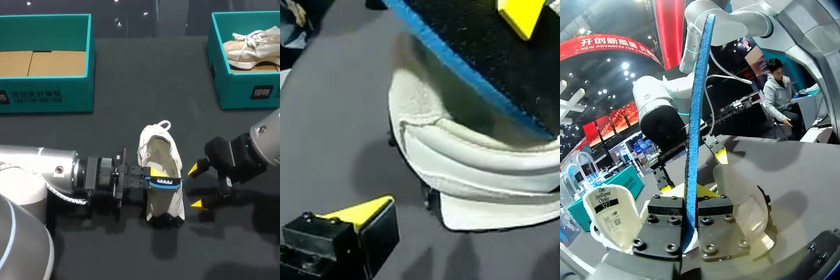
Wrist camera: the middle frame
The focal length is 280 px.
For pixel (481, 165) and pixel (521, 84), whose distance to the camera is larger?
Pixel (481, 165) is deeper.
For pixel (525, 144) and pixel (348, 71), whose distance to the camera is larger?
Pixel (348, 71) is deeper.
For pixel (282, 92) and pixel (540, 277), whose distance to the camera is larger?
Pixel (282, 92) is deeper.
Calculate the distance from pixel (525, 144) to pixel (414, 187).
Just about 12.2 centimetres.
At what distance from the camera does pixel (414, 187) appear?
I'd estimate 22.0 centimetres.
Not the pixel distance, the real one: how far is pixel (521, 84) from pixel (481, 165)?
Approximately 4.2 centimetres.
